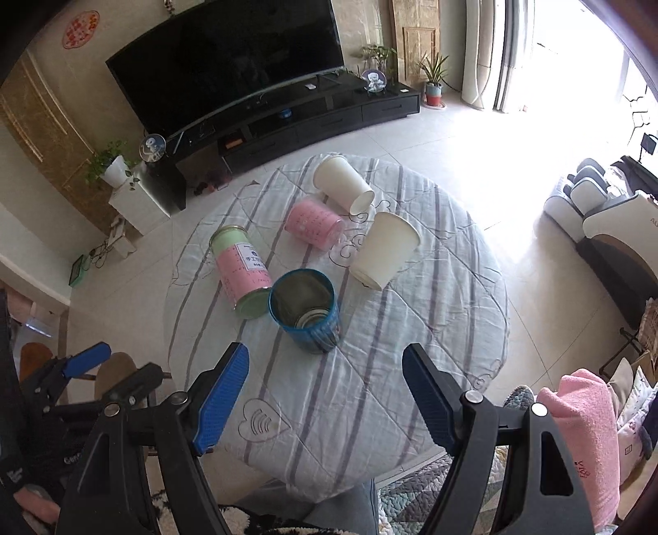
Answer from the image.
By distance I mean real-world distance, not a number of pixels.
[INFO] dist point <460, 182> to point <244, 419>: 1.614 m
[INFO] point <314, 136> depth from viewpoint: 1.609 m
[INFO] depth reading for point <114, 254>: 1.627 m
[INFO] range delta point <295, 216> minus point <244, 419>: 0.064 m
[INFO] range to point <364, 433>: 0.269 m
